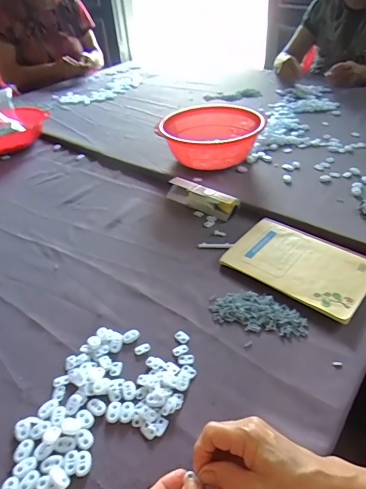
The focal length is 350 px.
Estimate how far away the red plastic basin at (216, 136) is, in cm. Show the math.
Edges: (155, 131), (265, 119)
Actual size ≈ 25.1 cm
Size in the image = √((265 - 155)² + (131 - 119)²) = 111 px
Distance from the camera = focal length × actual size / size in the image = 350 × 25.1 / 111 = 79.1 cm
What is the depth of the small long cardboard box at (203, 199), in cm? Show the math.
Edges: (169, 180), (238, 205)
Actual size ≈ 14.6 cm
Size in the image = √((238 - 169)² + (205 - 180)²) = 73 px
Distance from the camera = focal length × actual size / size in the image = 350 × 14.6 / 73 = 70.0 cm
